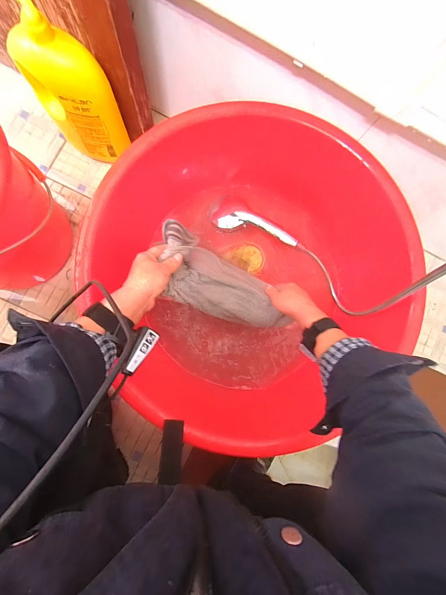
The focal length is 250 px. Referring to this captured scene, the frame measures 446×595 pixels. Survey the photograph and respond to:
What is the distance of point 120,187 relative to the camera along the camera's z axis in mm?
416

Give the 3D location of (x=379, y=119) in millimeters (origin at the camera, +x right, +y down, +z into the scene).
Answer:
(265, -300, 421)

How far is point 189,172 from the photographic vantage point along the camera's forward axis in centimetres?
52.3

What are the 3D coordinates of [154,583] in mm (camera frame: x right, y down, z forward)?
(-37, 153, 134)

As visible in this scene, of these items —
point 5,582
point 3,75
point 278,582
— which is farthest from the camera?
point 3,75

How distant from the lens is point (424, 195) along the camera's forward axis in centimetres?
51.2

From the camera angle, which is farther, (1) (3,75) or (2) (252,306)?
(1) (3,75)

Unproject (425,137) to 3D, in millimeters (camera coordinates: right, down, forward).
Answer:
(312, -246, 384)

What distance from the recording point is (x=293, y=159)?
1.782 ft

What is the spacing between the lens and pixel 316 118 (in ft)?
1.523

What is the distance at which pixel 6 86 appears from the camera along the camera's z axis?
1.988 ft

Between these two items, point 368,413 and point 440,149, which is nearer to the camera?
point 368,413

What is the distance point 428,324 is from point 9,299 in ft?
3.381

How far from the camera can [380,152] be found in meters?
0.456

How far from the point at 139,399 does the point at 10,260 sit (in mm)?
433

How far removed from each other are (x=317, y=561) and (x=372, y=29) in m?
0.562

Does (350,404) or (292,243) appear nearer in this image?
(350,404)

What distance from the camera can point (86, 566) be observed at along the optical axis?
0.144 meters

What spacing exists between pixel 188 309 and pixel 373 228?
43.2 cm

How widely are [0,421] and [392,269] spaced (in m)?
0.620

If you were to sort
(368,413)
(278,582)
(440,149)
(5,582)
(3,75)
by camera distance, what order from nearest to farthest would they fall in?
(5,582), (278,582), (368,413), (440,149), (3,75)

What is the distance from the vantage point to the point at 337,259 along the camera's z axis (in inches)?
24.20

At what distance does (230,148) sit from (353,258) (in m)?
0.372
